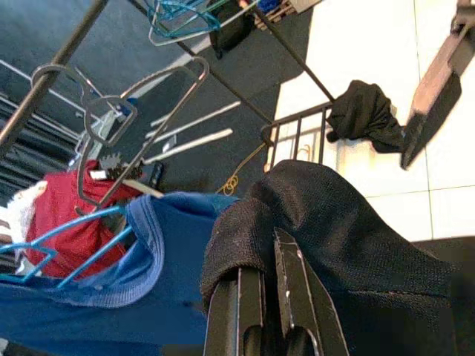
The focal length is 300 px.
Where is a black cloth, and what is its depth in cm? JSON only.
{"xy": [361, 115], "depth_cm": 98.2}
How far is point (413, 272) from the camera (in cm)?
11.3
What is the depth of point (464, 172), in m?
0.80
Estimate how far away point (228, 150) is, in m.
1.54
